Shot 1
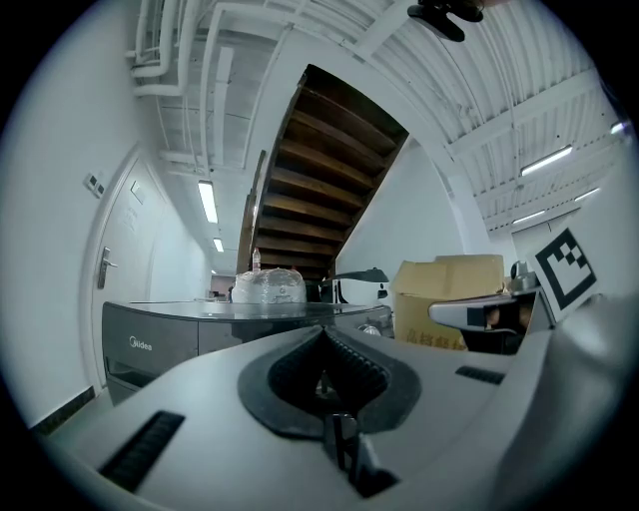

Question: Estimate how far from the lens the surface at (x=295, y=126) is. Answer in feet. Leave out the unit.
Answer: 3.4

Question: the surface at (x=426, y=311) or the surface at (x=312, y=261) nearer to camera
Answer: surface at (x=426, y=311)

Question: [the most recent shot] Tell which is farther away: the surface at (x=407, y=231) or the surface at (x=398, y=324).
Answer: surface at (x=407, y=231)

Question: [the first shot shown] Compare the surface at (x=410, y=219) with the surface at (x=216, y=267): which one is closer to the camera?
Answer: surface at (x=410, y=219)

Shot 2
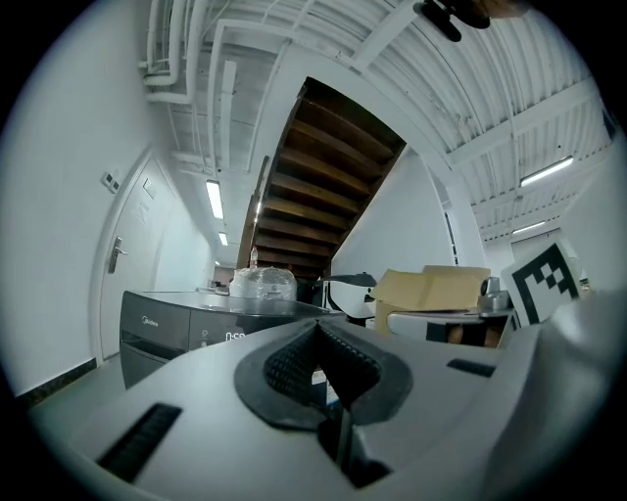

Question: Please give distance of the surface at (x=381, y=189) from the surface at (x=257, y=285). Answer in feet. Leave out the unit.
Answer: 5.9

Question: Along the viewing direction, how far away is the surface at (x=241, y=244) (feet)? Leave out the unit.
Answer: 6.2

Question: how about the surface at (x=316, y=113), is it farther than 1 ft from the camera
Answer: Yes.

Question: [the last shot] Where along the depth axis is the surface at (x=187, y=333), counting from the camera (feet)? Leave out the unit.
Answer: 0.7

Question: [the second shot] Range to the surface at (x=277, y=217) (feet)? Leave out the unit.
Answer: 5.8

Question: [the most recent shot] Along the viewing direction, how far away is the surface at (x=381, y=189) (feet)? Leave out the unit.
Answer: 5.6

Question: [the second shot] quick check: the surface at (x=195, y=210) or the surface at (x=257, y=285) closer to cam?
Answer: surface at (x=257, y=285)

